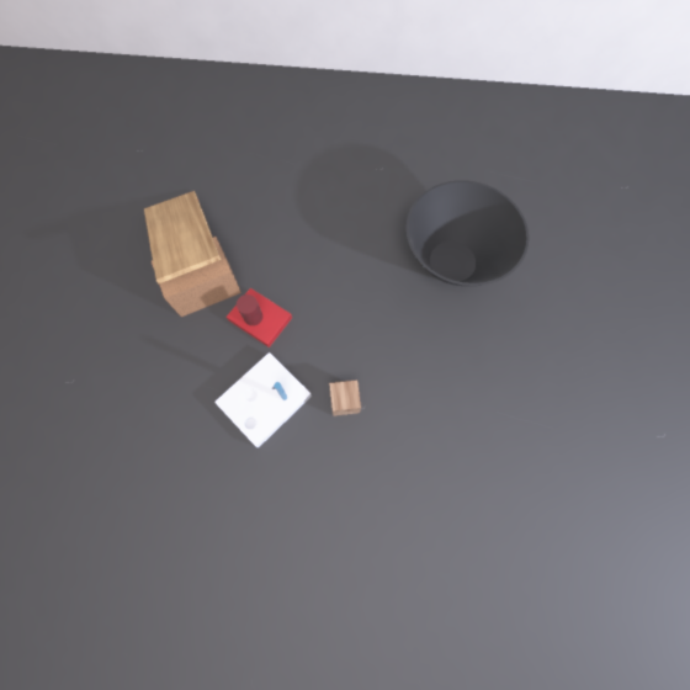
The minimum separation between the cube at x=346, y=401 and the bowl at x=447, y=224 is 163 millimetres.
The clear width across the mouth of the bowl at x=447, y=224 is 152 millimetres.
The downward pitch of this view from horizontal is 71 degrees.
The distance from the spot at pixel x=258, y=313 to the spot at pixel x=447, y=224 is 301 millimetres.
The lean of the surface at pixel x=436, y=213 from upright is 29 degrees.
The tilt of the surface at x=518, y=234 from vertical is 24 degrees.
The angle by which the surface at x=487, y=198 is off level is 65 degrees.
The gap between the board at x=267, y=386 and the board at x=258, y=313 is 13 millimetres.
